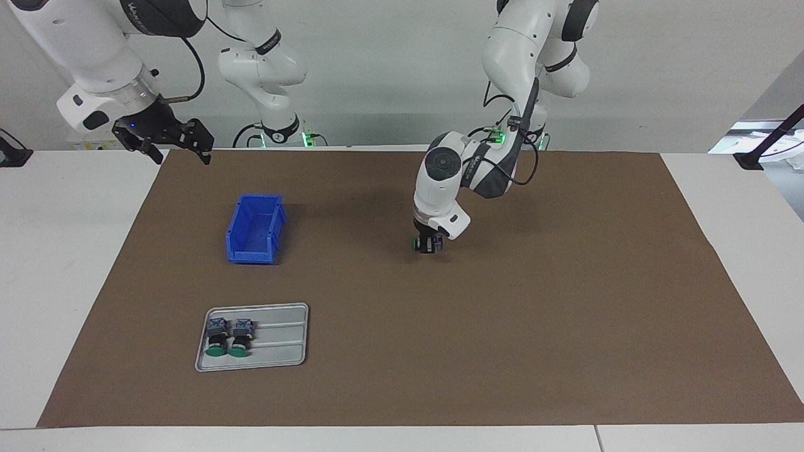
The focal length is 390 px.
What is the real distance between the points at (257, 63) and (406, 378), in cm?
91.9
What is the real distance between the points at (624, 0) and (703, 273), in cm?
111.1
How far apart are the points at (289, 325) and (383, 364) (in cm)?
23.8
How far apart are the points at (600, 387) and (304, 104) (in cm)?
162.3
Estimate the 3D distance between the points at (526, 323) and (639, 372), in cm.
25.6
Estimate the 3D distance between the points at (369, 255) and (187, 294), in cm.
45.2
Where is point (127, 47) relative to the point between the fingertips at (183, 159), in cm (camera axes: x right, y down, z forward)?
4.1, -11.7, -20.8
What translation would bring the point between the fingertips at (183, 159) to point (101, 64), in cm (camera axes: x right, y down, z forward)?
3.0, -8.1, -24.0
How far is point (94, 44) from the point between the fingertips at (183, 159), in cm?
28.0
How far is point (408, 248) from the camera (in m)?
1.033
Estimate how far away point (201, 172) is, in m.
1.174
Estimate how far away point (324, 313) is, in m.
0.920
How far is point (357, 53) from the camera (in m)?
1.623
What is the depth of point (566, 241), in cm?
104.7
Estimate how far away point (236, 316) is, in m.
0.903
